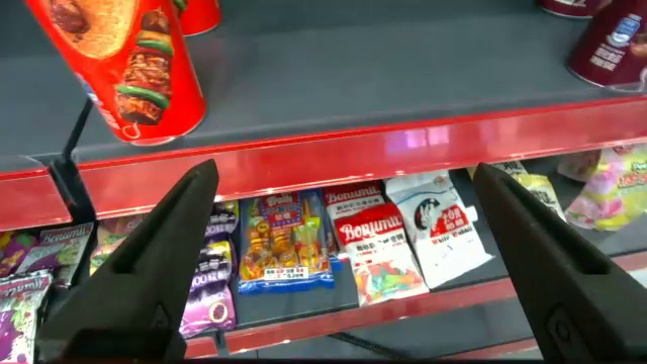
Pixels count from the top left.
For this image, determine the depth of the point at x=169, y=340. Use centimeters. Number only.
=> 6.3
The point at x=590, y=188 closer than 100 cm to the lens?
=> yes
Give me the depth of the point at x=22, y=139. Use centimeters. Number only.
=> 22.5
